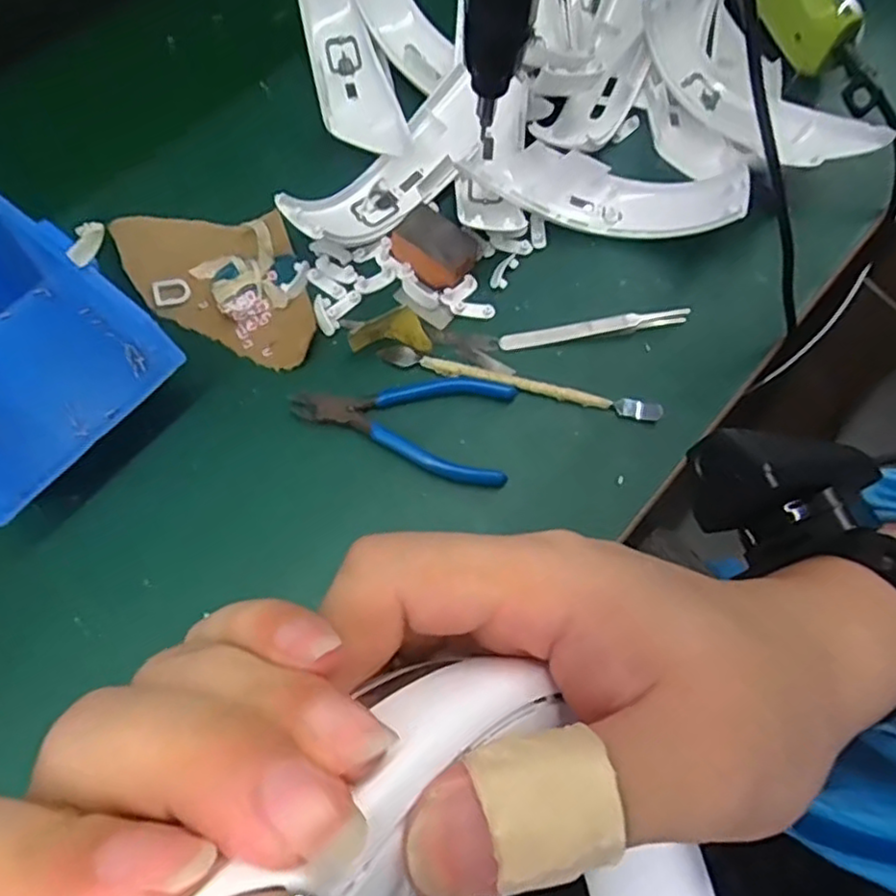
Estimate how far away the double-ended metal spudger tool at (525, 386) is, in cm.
39.4
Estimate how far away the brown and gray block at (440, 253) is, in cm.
41.1
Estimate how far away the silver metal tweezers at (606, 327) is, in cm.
40.6
